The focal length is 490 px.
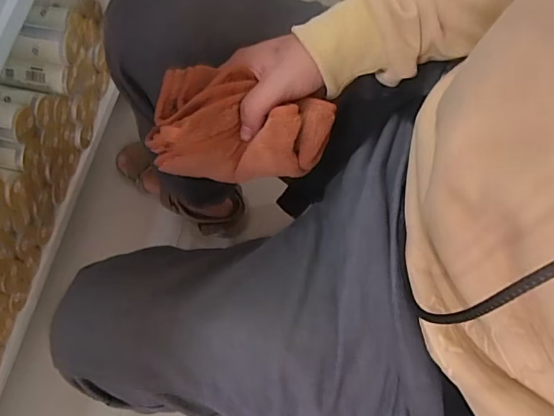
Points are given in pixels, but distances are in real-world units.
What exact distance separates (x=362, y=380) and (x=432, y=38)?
0.280m

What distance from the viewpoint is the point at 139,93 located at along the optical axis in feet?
1.585

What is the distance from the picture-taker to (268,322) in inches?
15.48

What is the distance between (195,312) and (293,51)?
0.218m

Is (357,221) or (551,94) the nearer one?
(551,94)

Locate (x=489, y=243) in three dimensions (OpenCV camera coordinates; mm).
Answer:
(127, 21, 297)

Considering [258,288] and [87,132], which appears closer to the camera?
[258,288]

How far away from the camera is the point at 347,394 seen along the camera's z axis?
0.406 metres

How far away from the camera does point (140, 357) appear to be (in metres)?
0.366

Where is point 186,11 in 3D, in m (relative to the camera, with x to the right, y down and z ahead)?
(-0.082, -0.178, 0.438)

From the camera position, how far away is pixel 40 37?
0.612 metres

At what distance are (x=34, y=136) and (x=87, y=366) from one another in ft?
1.221

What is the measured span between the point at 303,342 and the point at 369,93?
22.1cm

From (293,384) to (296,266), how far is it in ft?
0.320

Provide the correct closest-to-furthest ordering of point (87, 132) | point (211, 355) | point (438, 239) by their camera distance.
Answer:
point (438, 239), point (211, 355), point (87, 132)

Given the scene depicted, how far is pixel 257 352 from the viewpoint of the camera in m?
0.382

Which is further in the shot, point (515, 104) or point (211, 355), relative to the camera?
point (211, 355)

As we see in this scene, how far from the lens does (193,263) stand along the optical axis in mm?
416

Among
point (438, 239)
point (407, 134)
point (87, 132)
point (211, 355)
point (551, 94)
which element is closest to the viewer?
point (551, 94)

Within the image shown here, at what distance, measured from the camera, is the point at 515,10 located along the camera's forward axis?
0.257 meters

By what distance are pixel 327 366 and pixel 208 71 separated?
0.253m

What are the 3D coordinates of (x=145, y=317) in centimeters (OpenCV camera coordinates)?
(-10.2, 8.5, 37.3)

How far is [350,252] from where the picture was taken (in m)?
0.401
